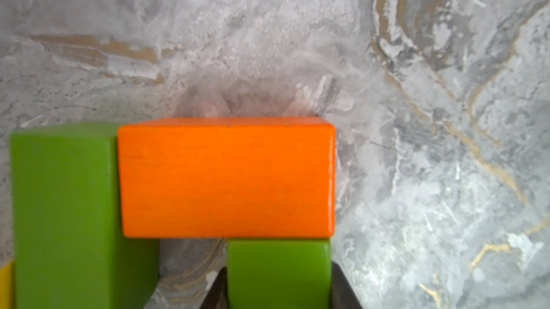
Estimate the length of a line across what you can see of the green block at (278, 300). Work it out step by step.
True span ≈ 2.8 cm
Edges: (228, 300), (330, 300)
Span in pixels = 330 - 228 = 102 px
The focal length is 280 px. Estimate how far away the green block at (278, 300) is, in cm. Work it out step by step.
Depth = focal length × true span / span in pixels = 280 × 2.8 / 102 = 7.7 cm
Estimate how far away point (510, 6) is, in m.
0.097
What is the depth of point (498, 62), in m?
0.098
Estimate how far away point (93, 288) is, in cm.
7.7
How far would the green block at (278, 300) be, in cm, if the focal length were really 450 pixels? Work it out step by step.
Depth = focal length × true span / span in pixels = 450 × 2.8 / 102 = 12.4 cm
